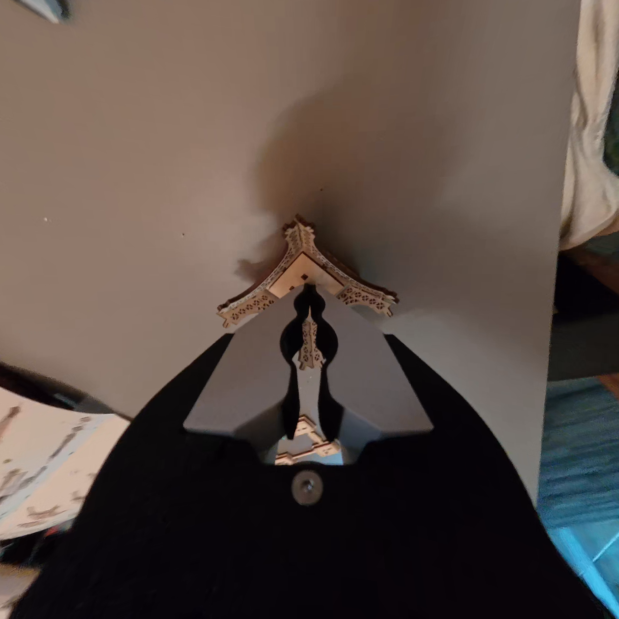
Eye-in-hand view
How far does the camera sit from the point at 441,448?
=> 60 millimeters
What is the distance between the camera and the point at 49,275?
=> 154 millimeters
What's the depth of the point at 552,383 in this frame?
=> 1515 millimeters
Quick one: depth of the point at 531,219?
=> 143 millimeters
What distance separates the point at 57,464 from the camera?
=> 234 millimeters
Tell me how far into the scene the point at 410,155 sits, measured from the camera.
=> 123 millimeters
